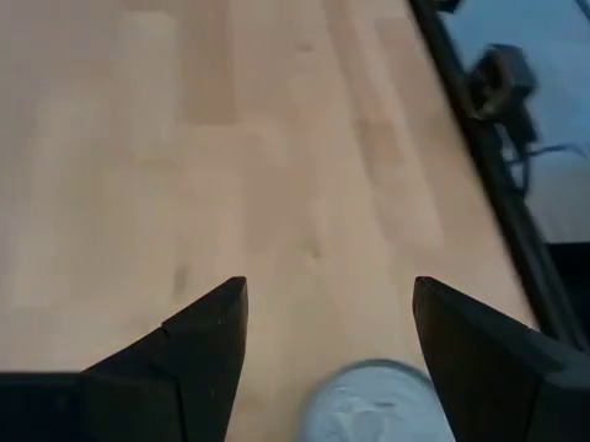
Does pixel (164, 80) fall at a range of less than 200 mm from the camera? Answer: nope
What depth would a depth sensor at the camera report for pixel (494, 62) in mm? Roughly is fine. Answer: 348 mm
Determine whether pixel (349, 42) is positioned farther from the camera than pixel (187, 415). Answer: yep
Could you estimate how far pixel (182, 367) is from the camera in mm? Roughly is fine. Answer: 62 mm
How far are pixel (164, 80) and pixel (494, 62) from each other in mm? Roughly is fine. Answer: 285 mm
Distance between pixel (146, 360) and pixel (349, 42) please
In mm, please. Roughly is fine. Answer: 399 mm
How far do you reckon pixel (182, 367) is from pixel (187, 415) in mm? Roughly is fine. Answer: 9 mm
